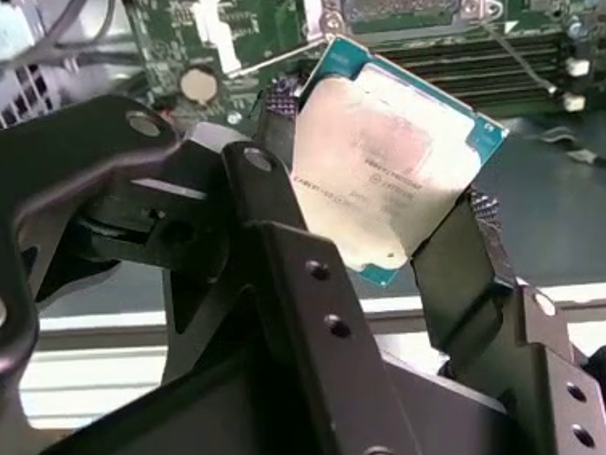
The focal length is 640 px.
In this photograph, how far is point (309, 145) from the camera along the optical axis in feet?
0.460

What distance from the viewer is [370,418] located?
6.8cm

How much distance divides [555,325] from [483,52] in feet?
0.814

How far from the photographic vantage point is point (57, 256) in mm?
100

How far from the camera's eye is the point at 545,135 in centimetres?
34.0

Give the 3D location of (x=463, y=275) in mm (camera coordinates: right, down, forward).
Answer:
(34, 10, 135)

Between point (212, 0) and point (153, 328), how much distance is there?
0.146 m

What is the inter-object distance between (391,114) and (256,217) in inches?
2.10

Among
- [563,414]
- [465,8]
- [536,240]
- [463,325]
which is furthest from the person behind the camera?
[465,8]

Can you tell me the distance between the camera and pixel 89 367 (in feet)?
0.943

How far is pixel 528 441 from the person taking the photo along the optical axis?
83 mm

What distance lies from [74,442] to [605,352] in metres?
0.090

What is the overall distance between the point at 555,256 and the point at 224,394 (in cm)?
22.3

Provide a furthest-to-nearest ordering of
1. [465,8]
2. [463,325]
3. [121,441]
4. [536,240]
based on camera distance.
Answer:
[465,8]
[536,240]
[463,325]
[121,441]

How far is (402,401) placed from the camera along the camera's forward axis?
0.082 metres

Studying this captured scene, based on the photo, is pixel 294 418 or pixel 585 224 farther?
pixel 585 224

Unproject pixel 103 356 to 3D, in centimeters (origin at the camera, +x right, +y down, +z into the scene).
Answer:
(-8.7, 5.6, 28.2)

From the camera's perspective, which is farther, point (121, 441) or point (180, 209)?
point (180, 209)

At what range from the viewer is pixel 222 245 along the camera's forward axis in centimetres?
10.9

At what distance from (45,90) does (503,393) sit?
0.345 metres

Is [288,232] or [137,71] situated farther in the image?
[137,71]

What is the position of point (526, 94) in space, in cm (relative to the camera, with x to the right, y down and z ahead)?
(12.2, -7.3, 34.4)

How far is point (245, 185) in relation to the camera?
101 millimetres
